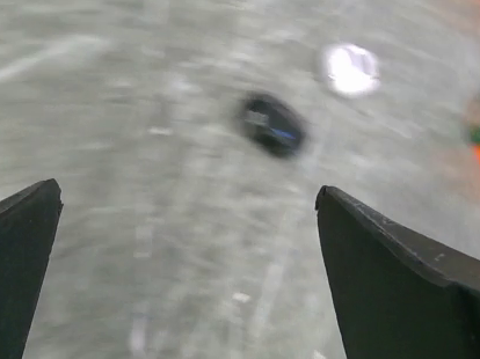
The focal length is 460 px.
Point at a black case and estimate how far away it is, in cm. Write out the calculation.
Pixel: (273, 124)
Edge pixels: (242, 102), (301, 148)
Apparent size = √((301 − 242)² + (148 − 102)²) = 75 px
Physical size ≈ 6.0 cm
Depth = focal length × physical size ÷ apparent size = 460 × 6.0 ÷ 75 = 36.8 cm
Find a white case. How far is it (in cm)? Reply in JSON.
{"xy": [349, 67], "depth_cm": 40.3}
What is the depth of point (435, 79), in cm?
52.5
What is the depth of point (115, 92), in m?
0.302
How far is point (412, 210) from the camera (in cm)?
48.1
